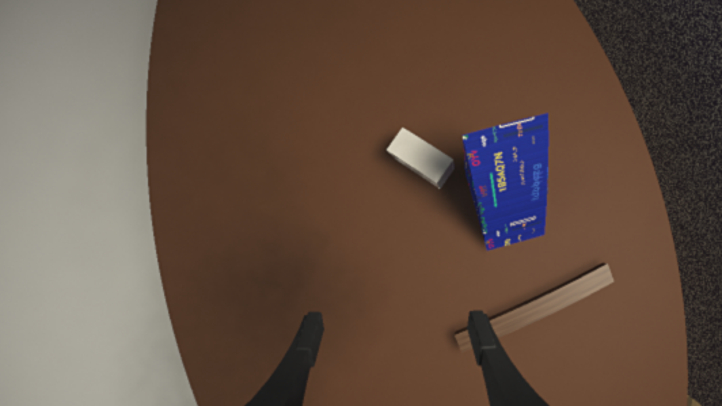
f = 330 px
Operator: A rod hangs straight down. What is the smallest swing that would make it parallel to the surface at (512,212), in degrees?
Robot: 33
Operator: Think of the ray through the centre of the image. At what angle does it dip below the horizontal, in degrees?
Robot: 70
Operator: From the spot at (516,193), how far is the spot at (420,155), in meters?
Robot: 0.10
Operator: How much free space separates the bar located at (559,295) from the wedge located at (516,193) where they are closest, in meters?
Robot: 0.05
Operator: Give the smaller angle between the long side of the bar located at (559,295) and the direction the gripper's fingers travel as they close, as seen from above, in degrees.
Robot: 24
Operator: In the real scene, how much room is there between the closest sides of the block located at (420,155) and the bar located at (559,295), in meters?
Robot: 0.14
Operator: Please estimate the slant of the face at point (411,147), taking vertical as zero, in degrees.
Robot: 90
